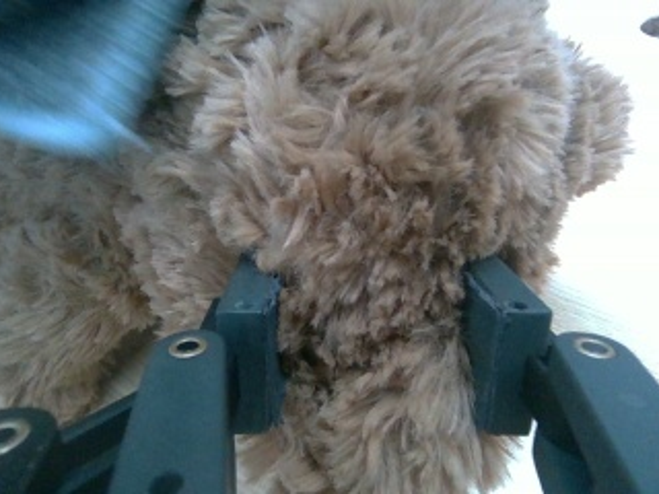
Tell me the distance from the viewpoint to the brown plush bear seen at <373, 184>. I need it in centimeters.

7.9

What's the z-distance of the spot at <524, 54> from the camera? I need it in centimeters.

8.0

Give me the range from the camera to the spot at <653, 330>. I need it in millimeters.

154

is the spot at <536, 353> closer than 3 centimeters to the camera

no

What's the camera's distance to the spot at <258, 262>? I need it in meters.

0.085

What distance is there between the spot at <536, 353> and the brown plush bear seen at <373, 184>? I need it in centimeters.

3.9

